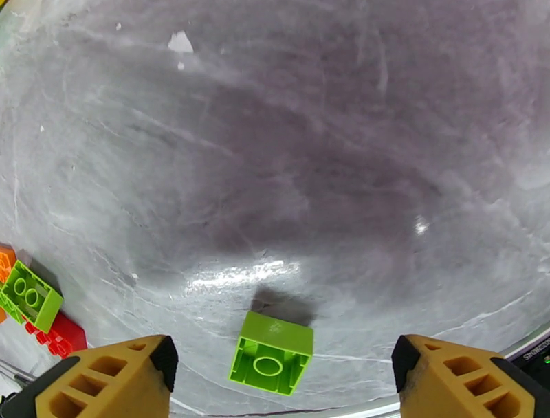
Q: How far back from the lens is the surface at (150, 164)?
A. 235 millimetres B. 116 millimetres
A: B
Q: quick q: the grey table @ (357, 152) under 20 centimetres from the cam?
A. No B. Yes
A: B
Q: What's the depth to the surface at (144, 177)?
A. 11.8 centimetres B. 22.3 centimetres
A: A
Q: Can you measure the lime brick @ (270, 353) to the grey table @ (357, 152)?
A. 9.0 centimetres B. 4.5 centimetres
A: A
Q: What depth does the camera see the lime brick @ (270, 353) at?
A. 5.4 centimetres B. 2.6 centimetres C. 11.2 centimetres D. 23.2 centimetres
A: C
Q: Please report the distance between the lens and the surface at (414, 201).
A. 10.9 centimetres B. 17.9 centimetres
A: A
